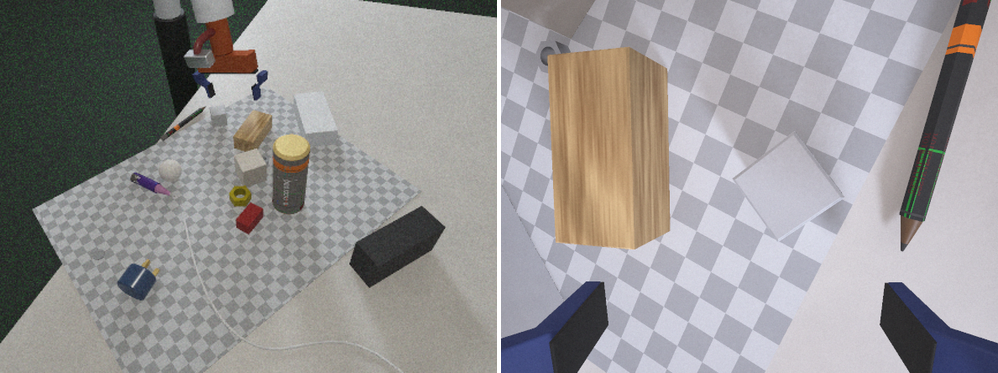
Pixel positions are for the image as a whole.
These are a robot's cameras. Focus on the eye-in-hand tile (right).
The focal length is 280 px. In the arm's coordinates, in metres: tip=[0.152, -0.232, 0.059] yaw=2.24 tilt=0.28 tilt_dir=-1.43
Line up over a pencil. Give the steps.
Pencil: at (946, 100)
Going straight down, the gripper lands at: (763, 266)
Offset right in the image ≈ 0.074 m
Offset up in the image ≈ 0.077 m
Image right, in the arm's axes = (cos(yaw), sin(yaw)) = (cos(2.24), sin(2.24)) = (-0.620, 0.784)
Image up, in the arm's axes = (-sin(yaw), cos(yaw)) = (-0.784, -0.620)
Move = offset right · image right + offset up · image up = 0.074 · (-0.620, 0.784) + 0.077 · (-0.784, -0.620) = (-0.106, 0.010) m
Goal = tip + move = (0.152, -0.232) + (-0.106, 0.010) = (0.046, -0.222) m
Distance to move = √((-0.106)² + 0.010²) = 0.106 m
Lined up to begin with (within 0.02 m)? 0.106 ≥ 0.02, so no
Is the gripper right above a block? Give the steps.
Block: at (787, 187)
Going straight down, the gripper lands at: (763, 266)
Offset right in the image ≈ 0.014 m
Offset up in the image ≈ 0.044 m
Image right, in the arm's axes = (cos(yaw), sin(yaw)) = (cos(2.24), sin(2.24)) = (-0.620, 0.784)
Image up, in the arm's axes = (-sin(yaw), cos(yaw)) = (-0.784, -0.620)
Move = offset right · image right + offset up · image up = 0.014 · (-0.620, 0.784) + 0.044 · (-0.784, -0.620) = (-0.043, -0.016) m
Goal = tip + move = (0.152, -0.232) + (-0.043, -0.016) = (0.109, -0.248) m
Distance to move = √((-0.043)² + (-0.016)²) = 0.046 m
Lined up (within 0.02 m)? 0.046 ≥ 0.02, so no
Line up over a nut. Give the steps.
Nut: at (549, 49)
Going straight down, the gripper lands at: (763, 266)
Offset right in the image ≈ -0.121 m
Offset up in the image ≈ 0.112 m
Image right, in the arm's axes = (cos(yaw), sin(yaw)) = (cos(2.24), sin(2.24)) = (-0.620, 0.784)
Image up, in the arm's axes = (-sin(yaw), cos(yaw)) = (-0.784, -0.620)
Move = offset right · image right + offset up · image up = -0.121 · (-0.620, 0.784) + 0.112 · (-0.784, -0.620) = (-0.013, -0.164) m
Goal = tip + move = (0.152, -0.232) + (-0.013, -0.164) = (0.139, -0.396) m
Distance to move = √((-0.013)² + (-0.164)²) = 0.165 m
Lined up to begin with (within 0.02 m)? 0.165 ≥ 0.02, so no
